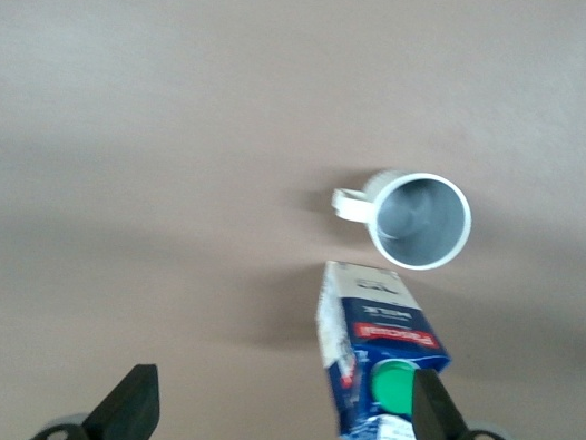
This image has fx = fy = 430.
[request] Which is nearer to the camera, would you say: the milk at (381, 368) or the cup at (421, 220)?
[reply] milk
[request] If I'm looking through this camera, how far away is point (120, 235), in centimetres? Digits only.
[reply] 46.3
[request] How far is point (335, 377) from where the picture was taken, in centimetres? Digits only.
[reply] 33.2
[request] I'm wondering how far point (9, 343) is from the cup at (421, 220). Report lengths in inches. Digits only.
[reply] 18.6
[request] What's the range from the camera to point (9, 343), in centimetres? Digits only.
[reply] 49.0
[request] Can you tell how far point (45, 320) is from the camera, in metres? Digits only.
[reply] 0.484
